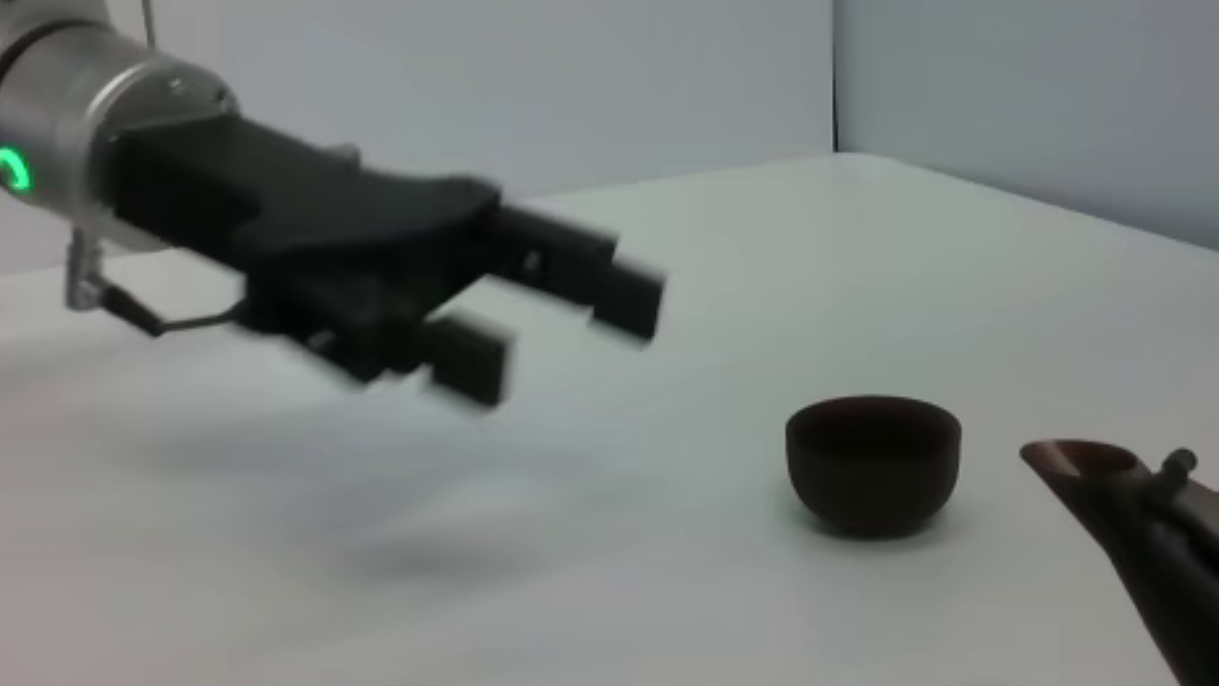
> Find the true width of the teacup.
approx. 4.8 cm
